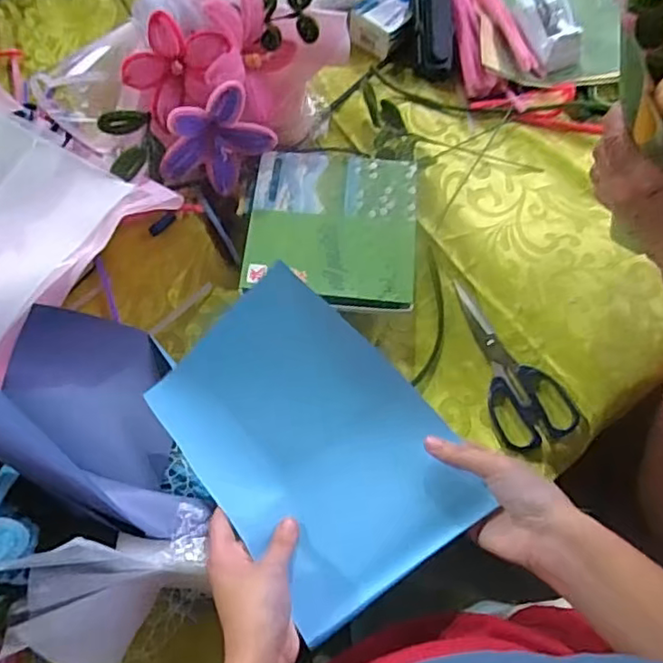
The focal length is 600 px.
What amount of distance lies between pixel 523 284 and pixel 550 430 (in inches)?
6.00

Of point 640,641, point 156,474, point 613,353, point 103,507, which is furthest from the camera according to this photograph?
point 613,353

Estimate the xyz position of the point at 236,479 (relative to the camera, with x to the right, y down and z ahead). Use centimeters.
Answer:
(-7.9, 12.3, 48.8)

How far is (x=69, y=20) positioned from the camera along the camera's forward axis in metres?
0.775

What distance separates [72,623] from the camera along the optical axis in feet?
1.415

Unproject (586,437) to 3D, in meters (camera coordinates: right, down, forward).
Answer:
(0.239, 0.101, 0.587)

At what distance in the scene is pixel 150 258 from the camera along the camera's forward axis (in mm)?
648

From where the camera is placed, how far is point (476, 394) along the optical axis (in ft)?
1.986

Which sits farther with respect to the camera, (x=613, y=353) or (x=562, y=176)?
(x=562, y=176)

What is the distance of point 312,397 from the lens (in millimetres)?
484

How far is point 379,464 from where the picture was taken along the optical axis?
18.75 inches

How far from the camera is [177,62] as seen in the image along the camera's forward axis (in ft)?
2.016

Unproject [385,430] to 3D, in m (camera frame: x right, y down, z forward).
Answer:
(0.042, 0.079, 0.478)

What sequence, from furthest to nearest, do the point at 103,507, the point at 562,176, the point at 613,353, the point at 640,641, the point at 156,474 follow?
the point at 562,176 > the point at 613,353 > the point at 156,474 > the point at 103,507 > the point at 640,641

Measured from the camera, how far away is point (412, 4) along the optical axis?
73.5 centimetres

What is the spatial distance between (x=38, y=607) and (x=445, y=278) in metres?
0.481

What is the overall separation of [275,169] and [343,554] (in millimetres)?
396

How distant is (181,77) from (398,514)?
49.0 centimetres

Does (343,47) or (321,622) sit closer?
(321,622)

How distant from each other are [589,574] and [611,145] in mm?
329

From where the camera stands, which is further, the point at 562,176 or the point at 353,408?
the point at 562,176

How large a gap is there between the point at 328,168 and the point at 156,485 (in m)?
0.368

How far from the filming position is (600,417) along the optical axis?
594 millimetres
